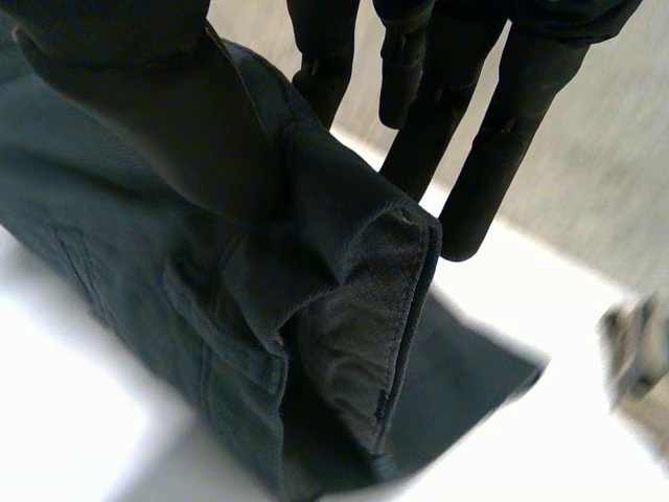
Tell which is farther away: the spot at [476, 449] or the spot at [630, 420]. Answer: spot at [630, 420]
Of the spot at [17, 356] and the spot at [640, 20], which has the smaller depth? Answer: spot at [17, 356]
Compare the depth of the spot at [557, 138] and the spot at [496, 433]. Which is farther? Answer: spot at [557, 138]
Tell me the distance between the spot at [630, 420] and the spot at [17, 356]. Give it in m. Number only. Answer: 0.453
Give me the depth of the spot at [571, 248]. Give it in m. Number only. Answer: 0.708
